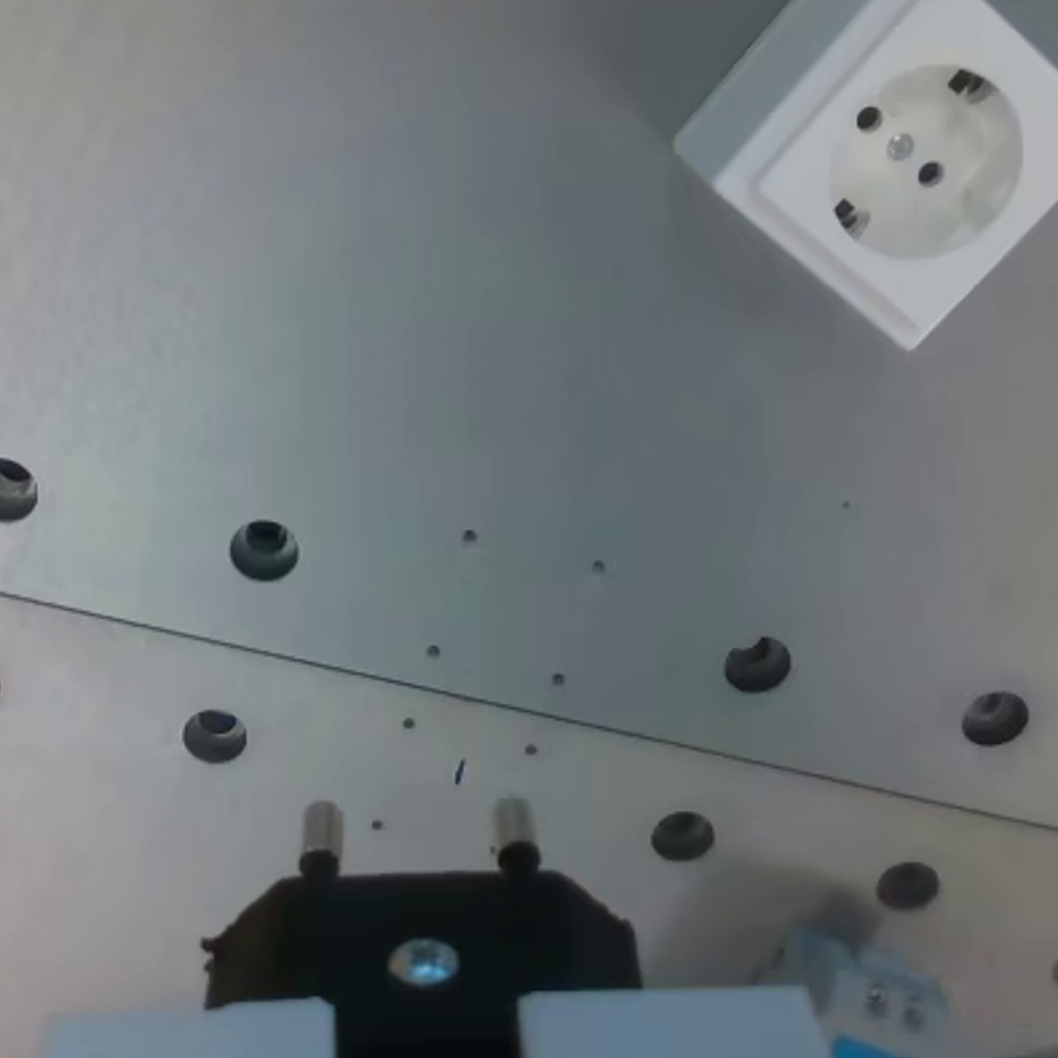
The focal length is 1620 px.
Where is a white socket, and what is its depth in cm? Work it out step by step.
Position in the image: (895, 135)
Edge pixels: (774, 24), (1011, 245)
Apparent size = sqrt((1011 - 774)^2 + (245 - 24)^2) = 324 px
Actual size ≈ 7.2 cm
Depth = focal length * actual size / apparent size = 1620 * 7.2 / 324 = 36.0 cm
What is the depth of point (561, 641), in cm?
44.5
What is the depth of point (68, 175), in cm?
38.8
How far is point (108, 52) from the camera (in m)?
0.375
